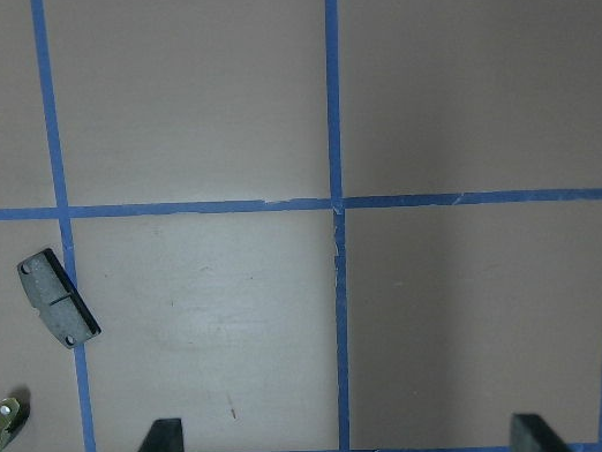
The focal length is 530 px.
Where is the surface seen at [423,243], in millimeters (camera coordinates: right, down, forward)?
(107, 16, 464)

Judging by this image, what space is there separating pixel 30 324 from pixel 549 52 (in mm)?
507

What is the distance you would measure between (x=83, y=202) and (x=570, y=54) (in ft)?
1.398

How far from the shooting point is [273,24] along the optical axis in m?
0.435

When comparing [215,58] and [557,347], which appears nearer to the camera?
[215,58]

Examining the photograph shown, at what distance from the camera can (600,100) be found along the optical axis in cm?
44.0

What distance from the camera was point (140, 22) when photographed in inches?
17.22

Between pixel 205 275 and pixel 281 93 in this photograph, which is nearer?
pixel 281 93

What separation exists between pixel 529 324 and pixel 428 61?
24.7 cm

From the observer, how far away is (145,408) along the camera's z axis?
49.7 cm

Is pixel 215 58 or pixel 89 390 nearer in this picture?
pixel 215 58

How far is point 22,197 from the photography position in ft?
1.525

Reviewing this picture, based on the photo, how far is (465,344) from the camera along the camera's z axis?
47.9 centimetres

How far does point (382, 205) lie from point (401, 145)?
53 millimetres

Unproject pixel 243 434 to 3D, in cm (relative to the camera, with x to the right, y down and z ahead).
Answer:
(-5.4, 19.6, 49.9)

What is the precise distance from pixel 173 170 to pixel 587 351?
40.2 centimetres

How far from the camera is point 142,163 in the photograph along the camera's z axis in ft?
1.500

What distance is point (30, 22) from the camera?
43.9 centimetres

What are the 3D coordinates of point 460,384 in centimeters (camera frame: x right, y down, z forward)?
(14.6, 14.5, 48.6)

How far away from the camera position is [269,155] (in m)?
0.454

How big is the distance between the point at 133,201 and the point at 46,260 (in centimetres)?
9.3
